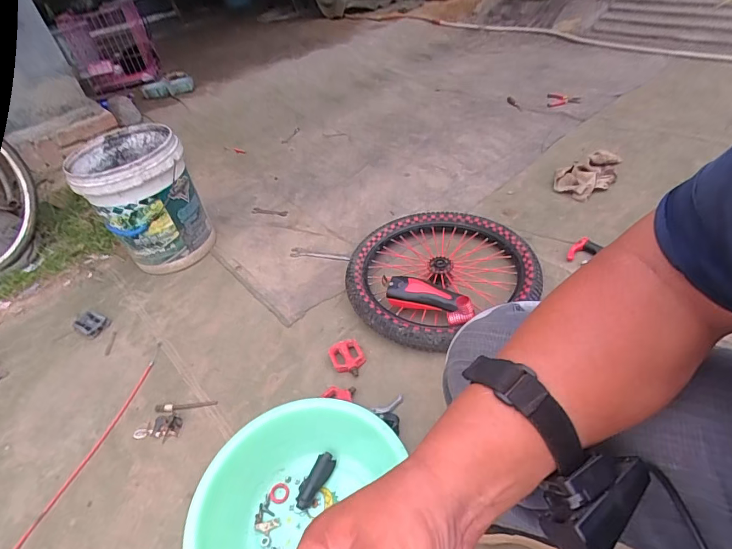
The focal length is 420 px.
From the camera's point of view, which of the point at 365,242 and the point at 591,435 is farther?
the point at 365,242

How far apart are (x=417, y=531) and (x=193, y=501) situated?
0.594m

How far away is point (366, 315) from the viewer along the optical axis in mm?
1011

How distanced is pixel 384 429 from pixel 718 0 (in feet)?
6.433

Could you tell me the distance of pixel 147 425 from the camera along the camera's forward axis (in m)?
0.915

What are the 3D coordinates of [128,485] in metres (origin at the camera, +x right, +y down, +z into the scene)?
(-0.467, 0.414, 0.826)

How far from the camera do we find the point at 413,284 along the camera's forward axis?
3.286 ft

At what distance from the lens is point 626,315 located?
0.841ft

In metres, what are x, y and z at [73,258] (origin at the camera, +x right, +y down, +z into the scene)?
(-1.000, -0.053, 1.434)

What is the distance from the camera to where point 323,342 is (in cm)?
100.9

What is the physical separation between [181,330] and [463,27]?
175.0cm

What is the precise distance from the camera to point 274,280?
4.102 ft

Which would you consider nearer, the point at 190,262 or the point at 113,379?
the point at 113,379

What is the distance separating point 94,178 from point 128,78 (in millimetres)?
1708

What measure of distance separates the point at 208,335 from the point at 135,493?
0.389 m

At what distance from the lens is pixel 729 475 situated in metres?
0.282

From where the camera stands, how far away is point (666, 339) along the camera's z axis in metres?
0.257

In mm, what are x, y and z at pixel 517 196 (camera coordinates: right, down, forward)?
(471, -243, 1303)

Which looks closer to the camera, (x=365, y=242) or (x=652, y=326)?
(x=652, y=326)

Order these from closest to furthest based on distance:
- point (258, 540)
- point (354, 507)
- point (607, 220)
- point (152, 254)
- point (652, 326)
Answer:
point (354, 507)
point (652, 326)
point (258, 540)
point (607, 220)
point (152, 254)

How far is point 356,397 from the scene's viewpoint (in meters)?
0.886

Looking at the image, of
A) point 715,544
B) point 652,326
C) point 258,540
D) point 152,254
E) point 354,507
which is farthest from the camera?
point 152,254

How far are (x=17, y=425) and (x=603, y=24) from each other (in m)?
2.340
